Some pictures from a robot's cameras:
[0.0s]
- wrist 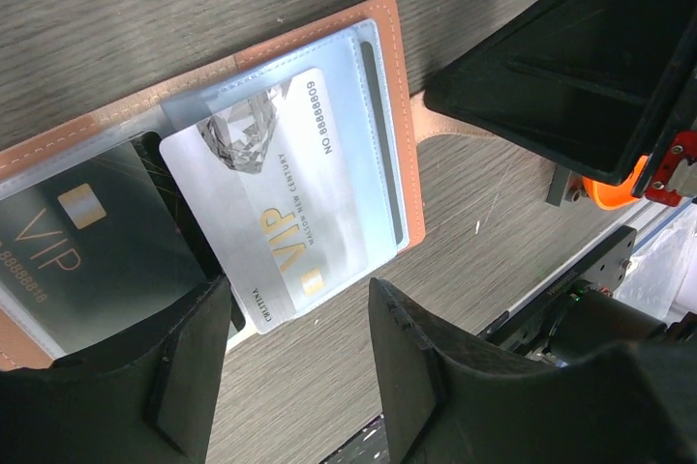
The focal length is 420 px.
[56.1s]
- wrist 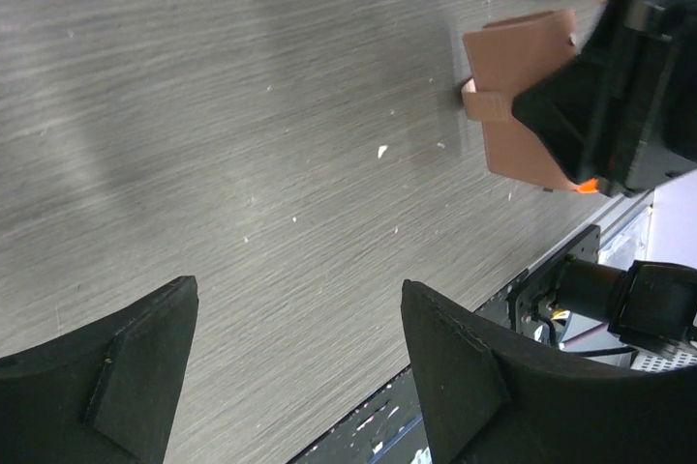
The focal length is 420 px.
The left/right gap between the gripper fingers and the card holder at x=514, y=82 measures 135 mm right.
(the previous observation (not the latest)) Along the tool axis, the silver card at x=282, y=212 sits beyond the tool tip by 18 mm.
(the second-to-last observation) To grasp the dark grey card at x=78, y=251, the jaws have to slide left.
